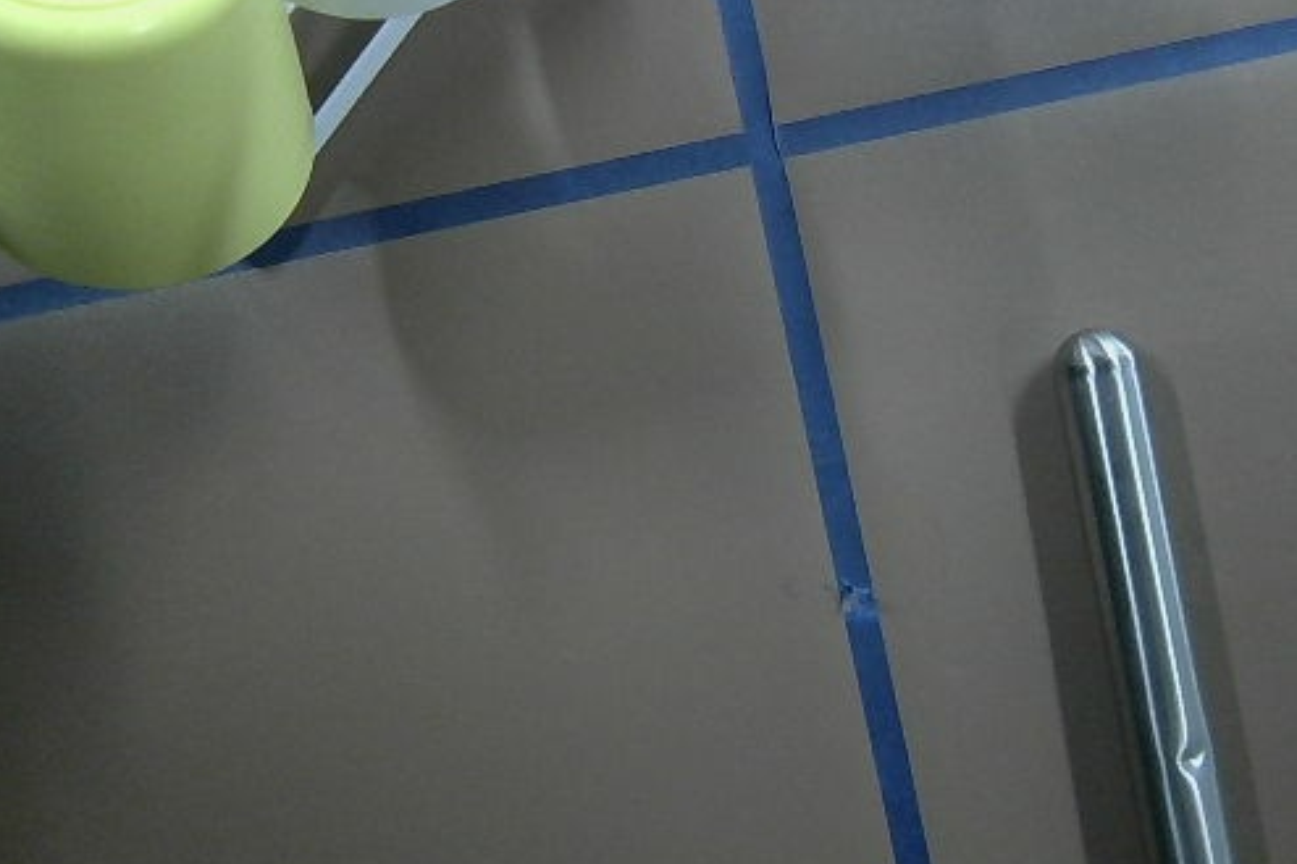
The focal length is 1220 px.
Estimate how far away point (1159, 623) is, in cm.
33.3
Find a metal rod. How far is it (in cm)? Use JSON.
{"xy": [1101, 371], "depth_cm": 33.5}
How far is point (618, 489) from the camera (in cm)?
35.1
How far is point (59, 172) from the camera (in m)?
0.221
